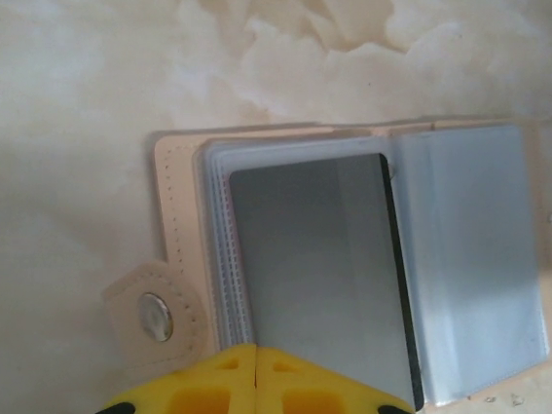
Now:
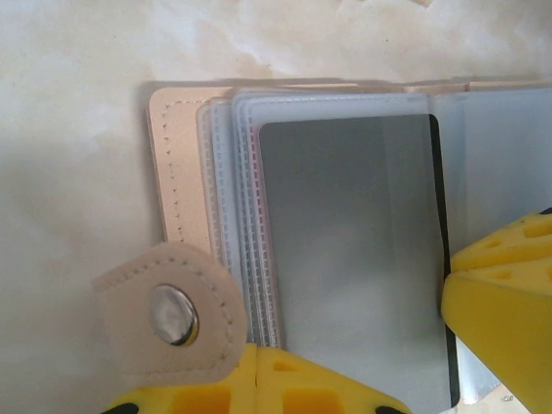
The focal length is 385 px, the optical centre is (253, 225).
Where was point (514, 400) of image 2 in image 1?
[497, 402]
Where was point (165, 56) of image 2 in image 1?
[181, 106]
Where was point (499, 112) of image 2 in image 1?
[470, 143]
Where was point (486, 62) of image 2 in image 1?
[460, 99]
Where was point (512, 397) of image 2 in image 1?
[495, 399]
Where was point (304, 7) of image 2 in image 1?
[296, 60]
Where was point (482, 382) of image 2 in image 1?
[461, 382]
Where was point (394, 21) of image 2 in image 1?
[376, 68]
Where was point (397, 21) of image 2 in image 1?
[378, 67]
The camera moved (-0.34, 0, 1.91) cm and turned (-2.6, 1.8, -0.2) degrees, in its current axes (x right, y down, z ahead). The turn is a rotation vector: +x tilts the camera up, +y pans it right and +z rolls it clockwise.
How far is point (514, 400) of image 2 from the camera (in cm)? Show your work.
Match in image 1: (497, 402)
Lens distortion: small
With the camera's turn undone = (497, 402) rotated by (2.6, -1.8, 0.2) degrees = (475, 379)
Parallax in x = 475 - 514 = -39 px
Pixels from centre = 475 - 253 = 222 px
Depth = (focal length × move right - pixels from centre × move ahead) / parallax = (385 × (-0.34) - 222 × 1.91) / (-39) = (-130.9 - 424.02) / (-39) = -554.92 / (-39) = 14.2 cm
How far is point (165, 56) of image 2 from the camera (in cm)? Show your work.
Match in image 1: (181, 106)
Lens distortion: small
With the camera's turn undone = (181, 106) rotated by (2.6, -1.8, 0.2) degrees = (168, 85)
Parallax in y = 85 - 56 = 29 px
Pixels from centre = 85 - 225 = -140 px
Depth = (focal length × move down - pixels from centre × move ahead) / parallax = (385 × 0 - (-140) × 1.91) / 29 = (0 - (-267.4)) / 29 = 267.4 / 29 = 9.2 cm
